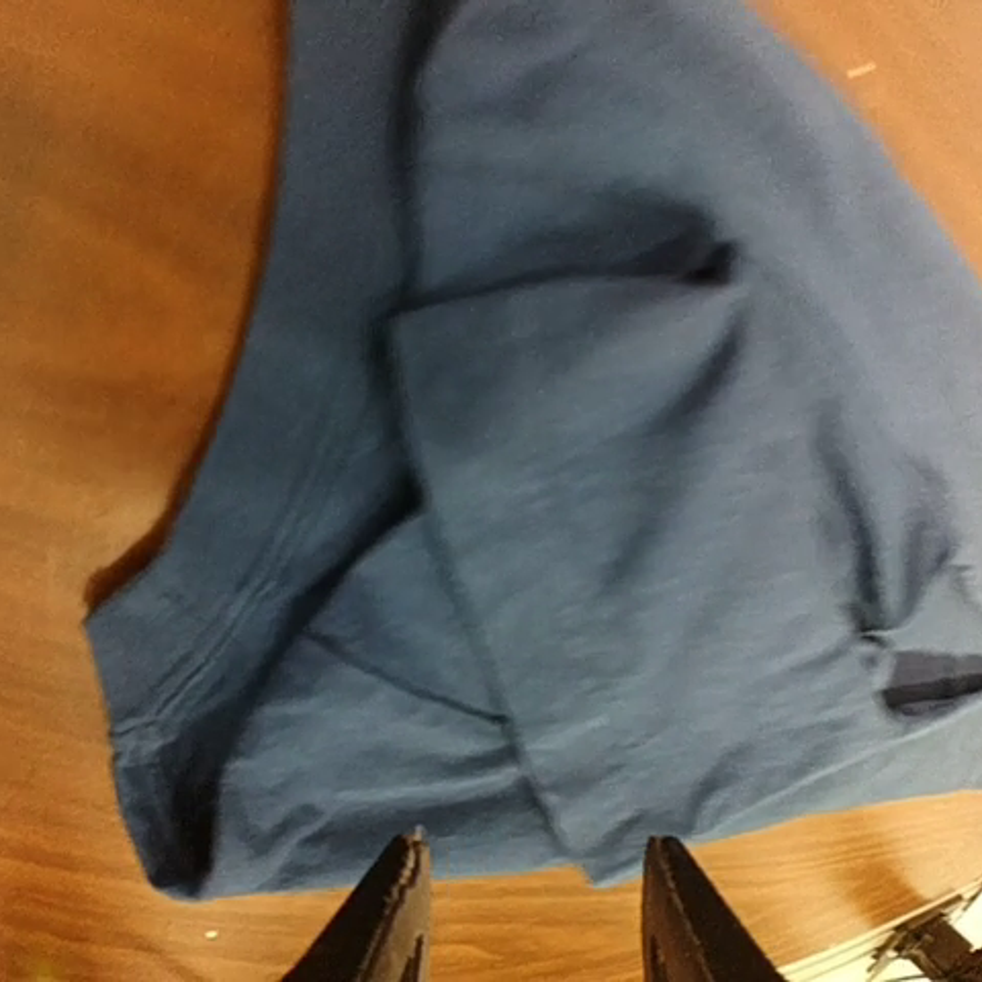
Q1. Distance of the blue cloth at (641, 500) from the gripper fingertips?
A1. 3.2 inches

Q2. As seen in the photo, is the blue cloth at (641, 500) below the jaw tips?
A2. no

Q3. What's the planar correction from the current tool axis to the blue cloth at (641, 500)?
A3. right: 0.9 inches / up: 1.1 inches

